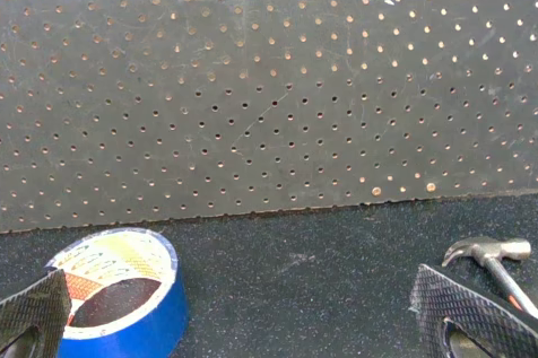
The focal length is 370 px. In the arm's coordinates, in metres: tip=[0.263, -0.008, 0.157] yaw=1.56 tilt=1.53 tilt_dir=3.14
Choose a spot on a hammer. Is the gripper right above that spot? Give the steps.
Hammer: pixel (492, 262)
Going straight down, the gripper lands: below the image
Error right in the image ~ 0.173 m
Error up in the image ~ 0.128 m
Image right, in the arm's axes = (cos(yaw), sin(yaw)) = (cos(1.56), sin(1.56)) = (0.011, 1.000)
Image up, in the arm's axes = (-sin(yaw), cos(yaw)) = (-1.000, 0.011)
Move = error right * image right + error up * image up = 0.173 * (0.011, 1.000) + 0.128 * (-1.000, 0.011) = (-0.126, 0.174) m
New position = tip + move = (0.263, -0.008) + (-0.126, 0.174) = (0.137, 0.166) m
Length of the move = sqrt((-0.126)**2 + 0.174**2) = 0.215 m
Lined up (within 0.02 m)? 0.215 >= 0.02, so no
